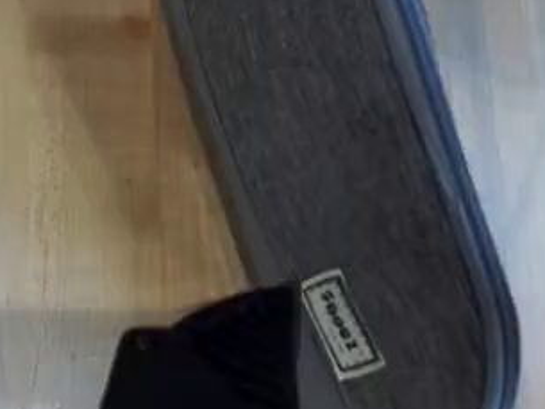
Figure out the length of the small white label.
a) 13.7 cm b) 7.2 cm c) 3.8 cm
Answer: c
